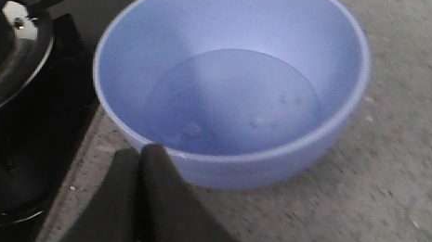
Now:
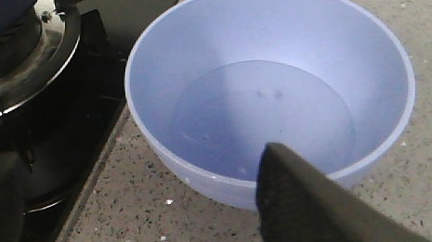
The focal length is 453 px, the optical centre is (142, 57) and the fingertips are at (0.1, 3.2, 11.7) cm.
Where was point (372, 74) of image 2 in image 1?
[331, 53]
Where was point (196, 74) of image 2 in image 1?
[166, 66]
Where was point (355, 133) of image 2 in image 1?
[320, 109]
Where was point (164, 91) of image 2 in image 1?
[136, 83]
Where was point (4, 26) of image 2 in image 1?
out of view
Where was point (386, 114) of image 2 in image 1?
[344, 86]
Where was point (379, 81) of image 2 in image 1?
[338, 58]
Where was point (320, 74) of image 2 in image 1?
[285, 57]
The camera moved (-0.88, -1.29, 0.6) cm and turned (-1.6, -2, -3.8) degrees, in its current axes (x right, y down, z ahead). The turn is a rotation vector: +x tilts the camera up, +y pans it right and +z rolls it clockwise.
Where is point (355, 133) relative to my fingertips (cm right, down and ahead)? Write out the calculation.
Match in image 1: (320, 109)
Lens distortion: small
Without the rotation = (320, 109) rotated by (1.6, 2, 3.8) degrees = (334, 109)
Shift in y = 109 - 133 = -24 px
Pixels from centre = 109 - 57 = 52 px
Depth = (focal length × move down - pixels from centre × move ahead) / shift = (453 × (-1.29) - 52 × 0.6) / (-24) = (-584.37 - 31.2) / (-24) = -615.57 / (-24) = 25.6 cm
Right of the camera ≈ 11.9 cm
Down from the camera ≈ 4.2 cm
From the fingertips = (right, down, depth) - fingertips = (11.9, 4.2, 25.6) - (0.1, 3.2, 11.7) = (11.8, 1.0, 13.9) cm
Between the fingers? no
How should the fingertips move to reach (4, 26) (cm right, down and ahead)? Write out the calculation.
Match in image 1: out of view, so can't triangulate
Estimated depth ≈ 31.4 cm
Right of the camera = (x - centre x) × depth / focal length = (4 - 142) × 31.4 / 453 = -9.6 cm
Down from the camera = (y - centre y) × depth / focal length = (26 - 57) × 31.4 / 453 = -2.1 cm
From the fingertips = (right, down, depth) - fingertips = (-9.6, -2.1, 31.4) - (0.1, 3.2, 11.7) = (-9.7, -5.3, 19.7) cm
Between the fingers? no
